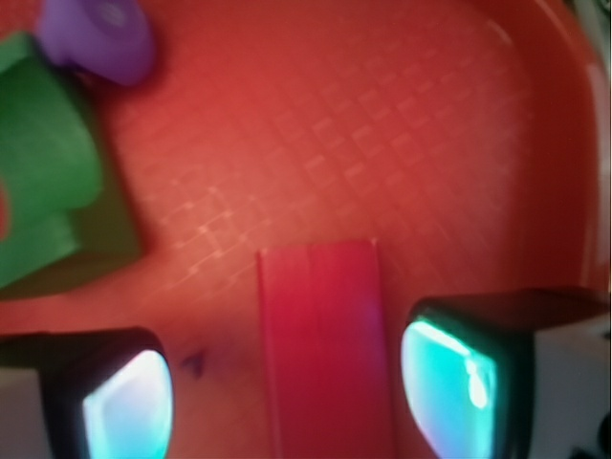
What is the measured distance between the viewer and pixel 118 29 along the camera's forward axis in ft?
0.247

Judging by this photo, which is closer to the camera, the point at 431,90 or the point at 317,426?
the point at 317,426

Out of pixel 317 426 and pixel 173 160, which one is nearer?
pixel 317 426

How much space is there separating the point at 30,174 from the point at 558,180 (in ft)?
0.473

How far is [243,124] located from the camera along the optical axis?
0.093 m

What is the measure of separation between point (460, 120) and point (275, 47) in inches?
2.35

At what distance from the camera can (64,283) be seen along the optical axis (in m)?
0.077

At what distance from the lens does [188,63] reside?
0.096m

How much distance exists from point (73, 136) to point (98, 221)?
0.087ft

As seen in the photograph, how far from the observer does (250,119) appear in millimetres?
93

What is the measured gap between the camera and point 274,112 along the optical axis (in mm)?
93

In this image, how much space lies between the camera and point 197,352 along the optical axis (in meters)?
0.087

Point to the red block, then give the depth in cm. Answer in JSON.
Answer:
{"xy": [324, 350], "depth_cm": 7.2}

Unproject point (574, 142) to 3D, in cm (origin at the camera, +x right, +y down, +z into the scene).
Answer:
(8.0, -2.6, 8.1)

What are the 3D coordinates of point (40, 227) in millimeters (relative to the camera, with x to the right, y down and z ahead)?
(-51, -1, 61)

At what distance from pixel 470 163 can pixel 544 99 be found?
32mm

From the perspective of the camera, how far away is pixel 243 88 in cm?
9.4
